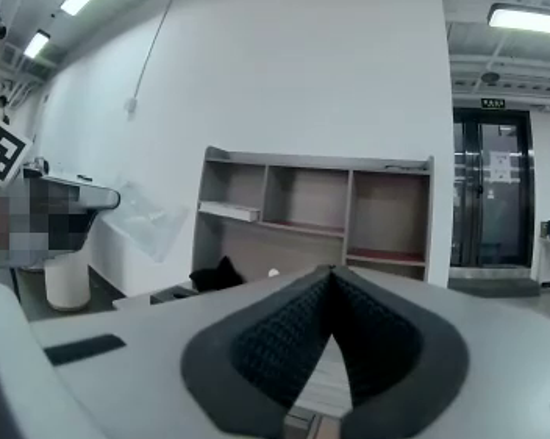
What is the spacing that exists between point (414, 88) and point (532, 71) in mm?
2522

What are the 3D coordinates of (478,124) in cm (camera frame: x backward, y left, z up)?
(-247.6, -302.2, 128.2)

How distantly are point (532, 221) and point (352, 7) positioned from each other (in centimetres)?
380.4

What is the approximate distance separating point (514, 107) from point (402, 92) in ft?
11.408

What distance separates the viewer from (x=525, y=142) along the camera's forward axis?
213.6 cm

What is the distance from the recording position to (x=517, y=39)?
1.063 m

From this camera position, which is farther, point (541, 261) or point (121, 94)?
point (541, 261)

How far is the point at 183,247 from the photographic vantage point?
4.130 feet

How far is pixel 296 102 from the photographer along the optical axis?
925 millimetres

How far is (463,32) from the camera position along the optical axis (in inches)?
51.80

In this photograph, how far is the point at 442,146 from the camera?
665 mm

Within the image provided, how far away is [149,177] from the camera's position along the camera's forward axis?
4.587 ft

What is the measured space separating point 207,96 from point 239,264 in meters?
0.876

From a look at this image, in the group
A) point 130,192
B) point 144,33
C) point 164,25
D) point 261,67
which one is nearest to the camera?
point 130,192

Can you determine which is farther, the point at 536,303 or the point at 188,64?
the point at 536,303

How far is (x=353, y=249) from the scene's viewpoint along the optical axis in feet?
2.677

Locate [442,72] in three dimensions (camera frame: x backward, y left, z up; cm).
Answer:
(-62.5, -62.9, 53.8)

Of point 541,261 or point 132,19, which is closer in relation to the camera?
point 132,19

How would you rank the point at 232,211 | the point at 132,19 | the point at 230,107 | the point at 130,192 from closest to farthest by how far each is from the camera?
the point at 130,192 < the point at 232,211 < the point at 230,107 < the point at 132,19

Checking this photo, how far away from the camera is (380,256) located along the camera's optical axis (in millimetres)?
720

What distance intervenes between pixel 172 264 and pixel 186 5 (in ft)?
5.919

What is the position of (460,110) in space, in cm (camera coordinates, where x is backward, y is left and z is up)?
(-258.5, -278.2, 154.7)

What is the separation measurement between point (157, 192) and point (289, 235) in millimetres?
855
